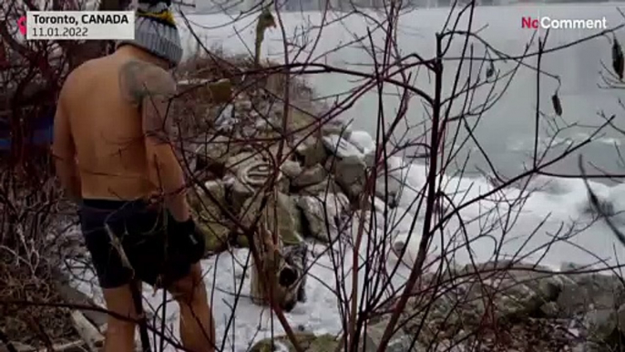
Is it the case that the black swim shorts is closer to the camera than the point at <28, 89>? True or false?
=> True
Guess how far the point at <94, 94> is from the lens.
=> Around 399 cm
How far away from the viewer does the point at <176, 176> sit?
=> Around 391 cm
